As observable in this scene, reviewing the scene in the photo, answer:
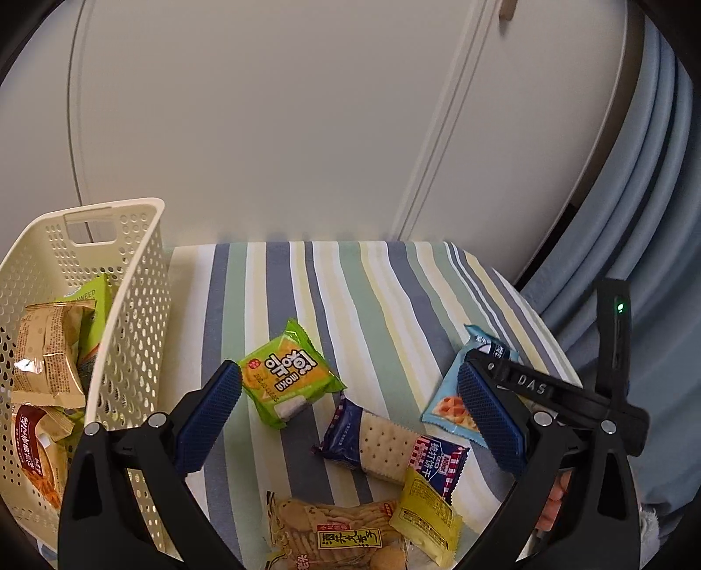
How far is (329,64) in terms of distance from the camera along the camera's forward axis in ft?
0.65

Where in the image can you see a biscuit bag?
(333,535)

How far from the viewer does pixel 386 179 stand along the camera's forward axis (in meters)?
0.32

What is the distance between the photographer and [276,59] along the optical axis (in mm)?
181

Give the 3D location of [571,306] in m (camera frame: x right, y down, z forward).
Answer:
(0.454, 0.037, 0.407)

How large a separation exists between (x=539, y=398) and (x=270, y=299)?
0.830 ft

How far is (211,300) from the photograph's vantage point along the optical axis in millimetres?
252

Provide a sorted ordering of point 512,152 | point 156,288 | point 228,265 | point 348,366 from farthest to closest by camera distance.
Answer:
point 512,152 > point 228,265 > point 348,366 > point 156,288

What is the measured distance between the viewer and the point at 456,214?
1.304ft

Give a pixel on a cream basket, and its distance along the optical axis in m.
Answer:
(132, 307), 0.126 m

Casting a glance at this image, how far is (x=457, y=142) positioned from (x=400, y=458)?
361 mm

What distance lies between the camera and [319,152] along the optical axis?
0.27 meters

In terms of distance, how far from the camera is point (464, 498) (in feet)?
0.54

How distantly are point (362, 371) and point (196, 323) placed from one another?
164 mm

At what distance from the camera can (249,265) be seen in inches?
11.76

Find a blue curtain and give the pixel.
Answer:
(649,197)

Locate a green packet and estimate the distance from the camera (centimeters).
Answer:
(289, 376), 19.4 centimeters

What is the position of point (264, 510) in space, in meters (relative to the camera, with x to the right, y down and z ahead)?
(-0.058, 0.156, 0.135)

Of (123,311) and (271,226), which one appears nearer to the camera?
(123,311)

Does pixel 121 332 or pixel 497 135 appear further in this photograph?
pixel 497 135

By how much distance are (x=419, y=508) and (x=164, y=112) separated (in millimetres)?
387

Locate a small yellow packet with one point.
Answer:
[424, 522]

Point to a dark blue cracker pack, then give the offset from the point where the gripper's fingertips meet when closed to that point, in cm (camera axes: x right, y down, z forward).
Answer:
(385,447), offset (2.7, 7.6, 3.4)
